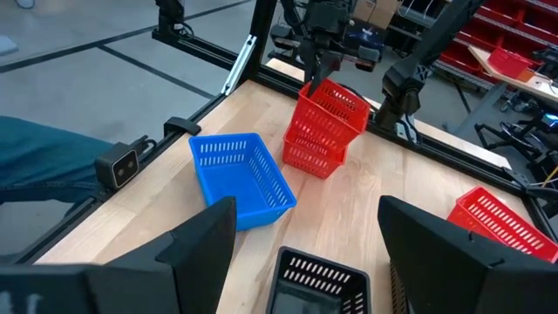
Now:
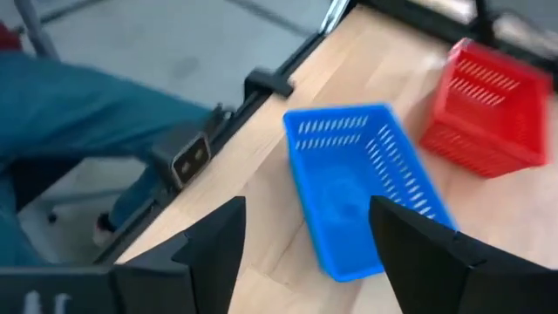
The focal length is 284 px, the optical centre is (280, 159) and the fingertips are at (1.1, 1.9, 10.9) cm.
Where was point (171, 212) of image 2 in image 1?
[108, 205]
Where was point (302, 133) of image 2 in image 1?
[203, 152]
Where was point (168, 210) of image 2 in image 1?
[106, 204]
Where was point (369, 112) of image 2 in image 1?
[246, 138]
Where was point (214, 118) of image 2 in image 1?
[142, 143]
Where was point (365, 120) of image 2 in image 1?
[245, 144]
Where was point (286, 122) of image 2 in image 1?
[191, 144]
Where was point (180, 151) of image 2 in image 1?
[118, 158]
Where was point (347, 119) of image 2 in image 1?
[232, 143]
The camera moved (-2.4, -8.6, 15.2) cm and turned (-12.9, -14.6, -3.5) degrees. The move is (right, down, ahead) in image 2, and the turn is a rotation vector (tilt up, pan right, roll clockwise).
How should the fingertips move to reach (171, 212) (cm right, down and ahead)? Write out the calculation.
Same point in image 1: (108, 205)
Lens distortion: small
Without the rotation = (108, 205) rotated by (12.9, 14.6, 3.5) degrees = (196, 132)
Shift in y = 132 - 212 = -80 px
Pixels from centre = 132 - 159 = -27 px
Depth = (focal length · move down - pixels from centre · move ahead) / shift = (284 · (-8.6) - (-27) · 15.2) / (-80) = (-2442.4 - (-410.4)) / (-80) = -2032 / (-80) = 25.4 cm
Right of the camera = (x - centre x) · depth / focal length = (171 - 280) · 25.4 / 284 = -9.7 cm
Down from the camera = (y - centre y) · depth / focal length = (212 - 159) · 25.4 / 284 = 4.7 cm
Offset = (right, down, depth) - fingertips = (-9.7, 4.7, 25.4) - (1.1, 1.9, 10.9) = (-10.8, 2.8, 14.5) cm
Between the fingers? no
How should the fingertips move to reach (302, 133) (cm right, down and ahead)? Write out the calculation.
Same point in image 1: (203, 152)
Lens distortion: small
Without the rotation = (203, 152) rotated by (12.9, 14.6, 3.5) degrees = (279, 85)
Shift in y = 85 - 133 = -48 px
Pixels from centre = 85 - 159 = -74 px
Depth = (focal length · move down - pixels from centre · move ahead) / shift = (284 · (-8.6) - (-74) · 15.2) / (-48) = (-2442.4 - (-1124.8)) / (-48) = -1317.6 / (-48) = 27.4 cm
Right of the camera = (x - centre x) · depth / focal length = (302 - 280) · 27.4 / 284 = 2.1 cm
Down from the camera = (y - centre y) · depth / focal length = (133 - 159) · 27.4 / 284 = -2.5 cm
Offset = (right, down, depth) - fingertips = (2.1, -2.5, 27.4) - (1.1, 1.9, 10.9) = (1.0, -4.4, 16.5) cm
Between the fingers? no
